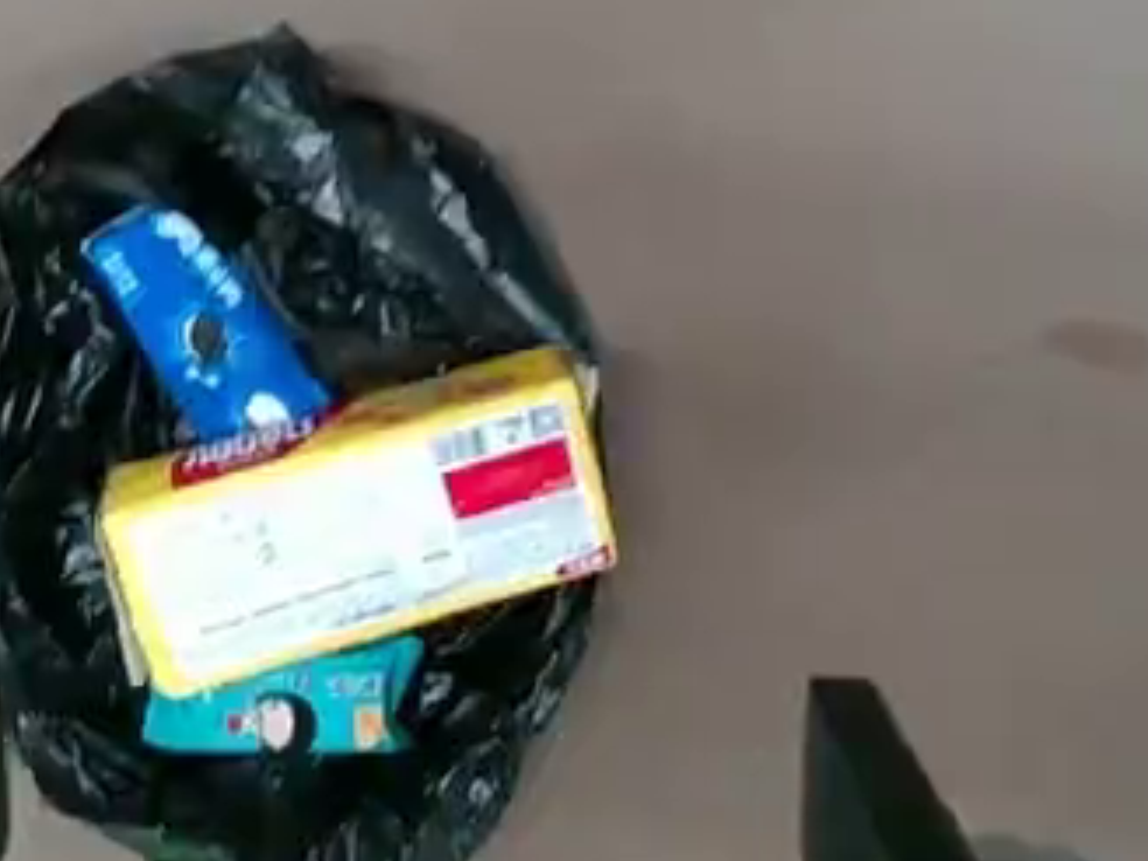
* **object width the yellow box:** 99 mm.
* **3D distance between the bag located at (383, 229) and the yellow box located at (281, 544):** 137 mm.
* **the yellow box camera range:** 556 mm.
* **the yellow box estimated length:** 200 mm.
